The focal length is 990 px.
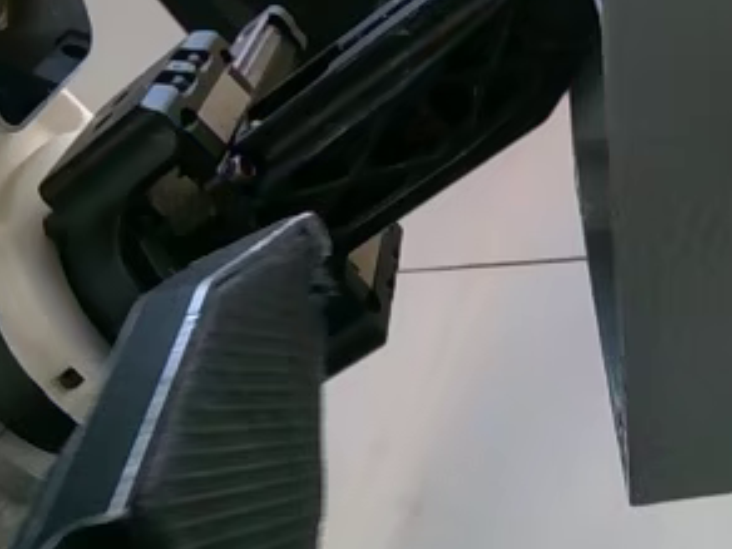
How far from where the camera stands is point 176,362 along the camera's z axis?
0.265 feet

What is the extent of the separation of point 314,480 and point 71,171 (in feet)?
0.29

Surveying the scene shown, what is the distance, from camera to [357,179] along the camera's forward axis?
6.07 inches

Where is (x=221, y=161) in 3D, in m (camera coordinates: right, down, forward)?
(-0.023, -0.018, 0.160)

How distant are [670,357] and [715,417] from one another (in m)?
0.01

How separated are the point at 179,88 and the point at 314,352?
77 mm

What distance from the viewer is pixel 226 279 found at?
0.09 meters

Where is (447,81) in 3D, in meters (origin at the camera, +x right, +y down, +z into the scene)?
(0.012, -0.029, 0.145)

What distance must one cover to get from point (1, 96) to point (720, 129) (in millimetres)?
111

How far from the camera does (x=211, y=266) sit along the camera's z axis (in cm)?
9.6

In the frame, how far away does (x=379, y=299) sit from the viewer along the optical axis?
16.5cm

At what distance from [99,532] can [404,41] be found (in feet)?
0.31

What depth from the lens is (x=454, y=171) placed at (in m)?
0.15

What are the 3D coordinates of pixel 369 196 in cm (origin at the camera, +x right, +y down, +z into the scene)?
(0.1, -1.2, 15.5)

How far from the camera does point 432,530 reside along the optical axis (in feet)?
1.33

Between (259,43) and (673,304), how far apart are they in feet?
0.36

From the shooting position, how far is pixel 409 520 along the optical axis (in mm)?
423

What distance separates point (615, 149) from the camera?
0.10 metres
